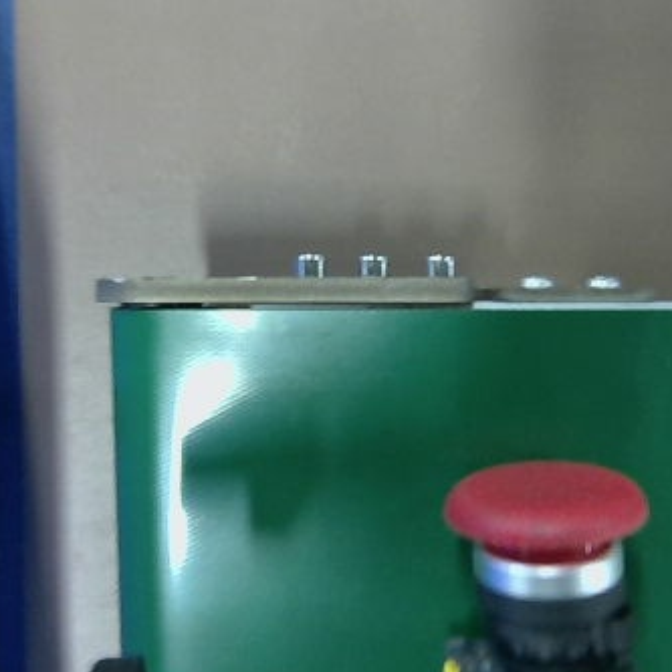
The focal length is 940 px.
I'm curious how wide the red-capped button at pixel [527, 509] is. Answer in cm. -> 2.2 cm
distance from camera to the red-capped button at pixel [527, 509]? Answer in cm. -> 19.9 cm
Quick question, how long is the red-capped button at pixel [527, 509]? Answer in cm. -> 4.4 cm
